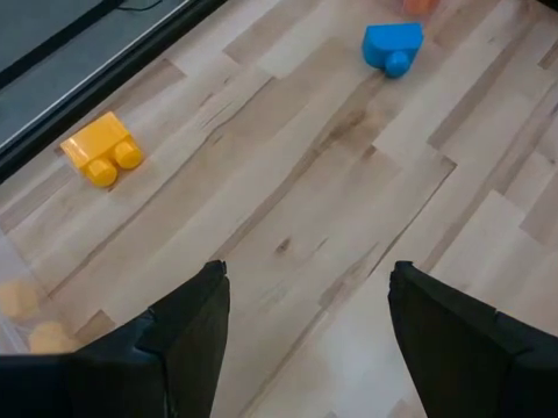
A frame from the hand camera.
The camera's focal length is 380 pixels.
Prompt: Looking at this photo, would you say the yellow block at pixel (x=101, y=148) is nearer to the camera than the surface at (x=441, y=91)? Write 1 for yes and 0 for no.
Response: 1

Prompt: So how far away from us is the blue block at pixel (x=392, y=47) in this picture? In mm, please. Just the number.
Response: 433

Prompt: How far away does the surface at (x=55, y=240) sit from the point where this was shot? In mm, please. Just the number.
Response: 383

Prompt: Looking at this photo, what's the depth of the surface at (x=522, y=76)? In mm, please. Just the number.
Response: 458

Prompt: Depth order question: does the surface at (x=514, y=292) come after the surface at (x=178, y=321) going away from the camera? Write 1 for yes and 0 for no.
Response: 1

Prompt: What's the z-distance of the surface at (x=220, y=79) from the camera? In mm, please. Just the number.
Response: 453

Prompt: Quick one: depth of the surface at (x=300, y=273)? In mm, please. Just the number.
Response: 374

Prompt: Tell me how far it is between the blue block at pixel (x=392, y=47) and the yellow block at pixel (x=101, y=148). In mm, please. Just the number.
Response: 340

